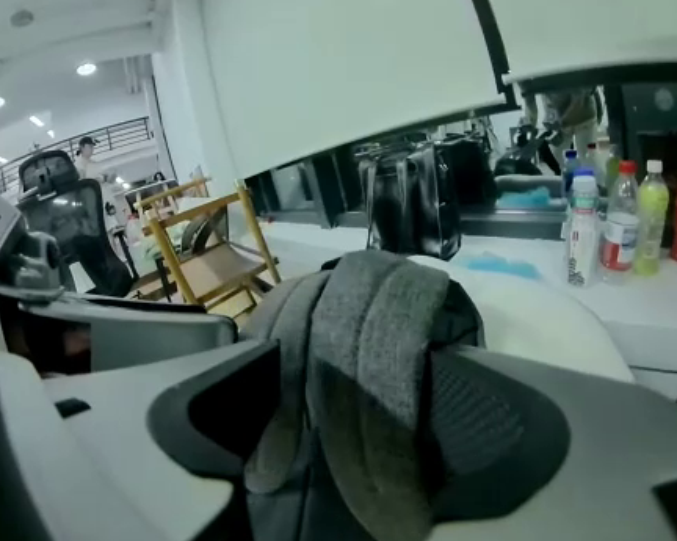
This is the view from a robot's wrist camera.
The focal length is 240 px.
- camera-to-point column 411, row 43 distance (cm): 40.0
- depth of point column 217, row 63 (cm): 114.7
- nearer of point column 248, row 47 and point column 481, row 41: point column 481, row 41
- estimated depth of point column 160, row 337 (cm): 9.3
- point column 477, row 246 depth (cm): 58.5
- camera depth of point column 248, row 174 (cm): 144.1
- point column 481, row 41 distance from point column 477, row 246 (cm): 50.3
